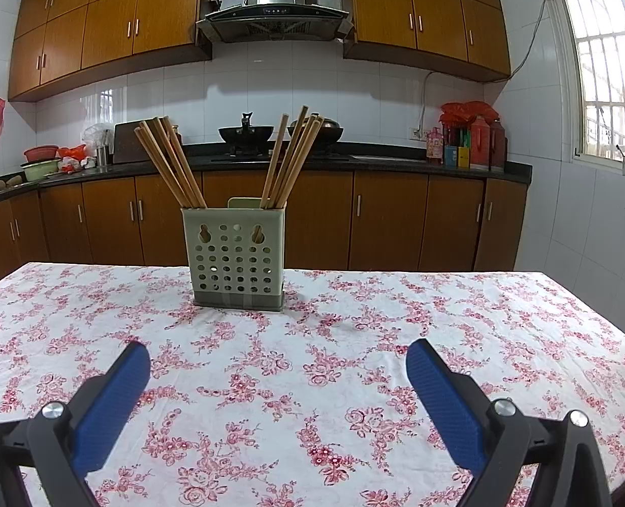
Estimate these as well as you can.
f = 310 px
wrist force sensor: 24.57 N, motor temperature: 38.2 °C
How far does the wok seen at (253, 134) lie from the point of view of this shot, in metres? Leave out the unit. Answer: 1.55
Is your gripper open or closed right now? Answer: My gripper is open.
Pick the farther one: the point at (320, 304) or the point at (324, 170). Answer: point at (324, 170)
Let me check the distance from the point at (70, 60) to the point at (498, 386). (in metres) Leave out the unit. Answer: 2.46
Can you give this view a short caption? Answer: A kitchen with wooden cabinets
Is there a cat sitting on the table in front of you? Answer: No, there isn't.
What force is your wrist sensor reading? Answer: My wrist force sensor reads 24.57 N.
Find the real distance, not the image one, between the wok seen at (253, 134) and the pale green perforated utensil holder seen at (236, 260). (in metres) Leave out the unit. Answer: 1.35
